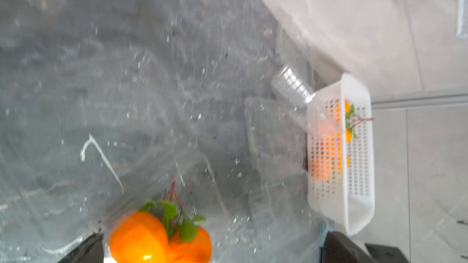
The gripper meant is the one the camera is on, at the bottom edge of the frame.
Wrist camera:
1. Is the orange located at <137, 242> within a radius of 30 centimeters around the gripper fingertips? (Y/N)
Y
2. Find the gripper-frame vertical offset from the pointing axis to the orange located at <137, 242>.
down 9.5 centimeters
